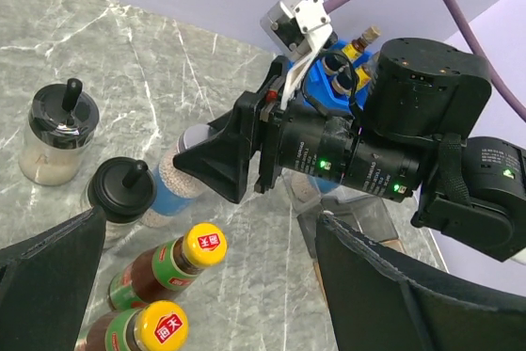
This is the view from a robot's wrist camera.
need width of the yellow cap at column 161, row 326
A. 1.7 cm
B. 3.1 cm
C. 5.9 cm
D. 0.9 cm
B.
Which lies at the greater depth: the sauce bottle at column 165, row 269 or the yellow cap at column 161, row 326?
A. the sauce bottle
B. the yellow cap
A.
